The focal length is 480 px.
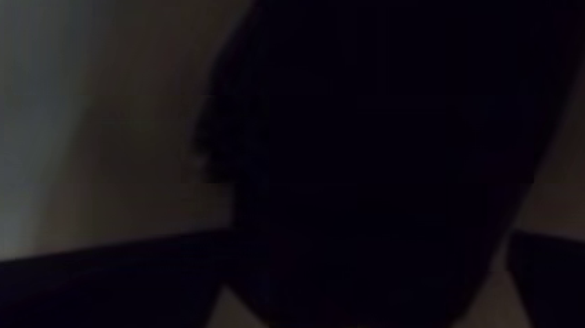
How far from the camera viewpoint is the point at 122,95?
0.378 meters

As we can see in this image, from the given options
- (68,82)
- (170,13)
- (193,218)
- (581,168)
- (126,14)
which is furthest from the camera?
(68,82)

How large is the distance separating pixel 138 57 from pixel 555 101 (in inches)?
12.67

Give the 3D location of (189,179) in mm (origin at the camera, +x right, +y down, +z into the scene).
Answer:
(-64, 10, 289)

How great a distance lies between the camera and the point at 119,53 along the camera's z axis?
402 mm

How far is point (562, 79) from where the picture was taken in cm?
14.7

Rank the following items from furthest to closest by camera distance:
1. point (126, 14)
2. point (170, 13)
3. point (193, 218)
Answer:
point (126, 14) > point (170, 13) > point (193, 218)

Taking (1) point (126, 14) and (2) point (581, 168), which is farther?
(1) point (126, 14)

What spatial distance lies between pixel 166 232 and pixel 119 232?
0.214ft

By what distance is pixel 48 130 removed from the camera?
53.4 centimetres

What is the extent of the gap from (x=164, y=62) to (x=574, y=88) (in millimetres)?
281

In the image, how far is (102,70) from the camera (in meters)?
0.420

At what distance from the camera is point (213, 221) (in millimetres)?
267

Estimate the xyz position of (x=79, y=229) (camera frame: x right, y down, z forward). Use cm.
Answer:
(-19.0, 6.0, 39.0)

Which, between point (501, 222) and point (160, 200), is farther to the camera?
point (160, 200)

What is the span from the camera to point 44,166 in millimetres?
549

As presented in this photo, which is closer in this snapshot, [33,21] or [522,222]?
[522,222]

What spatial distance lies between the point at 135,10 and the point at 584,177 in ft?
1.262

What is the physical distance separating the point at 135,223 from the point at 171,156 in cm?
6.0

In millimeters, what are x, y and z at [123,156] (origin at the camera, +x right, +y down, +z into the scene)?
(-132, -4, 356)

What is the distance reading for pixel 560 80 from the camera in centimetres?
14.7

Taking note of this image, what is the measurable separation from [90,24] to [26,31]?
0.261 ft

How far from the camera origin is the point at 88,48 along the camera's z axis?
52.3 cm
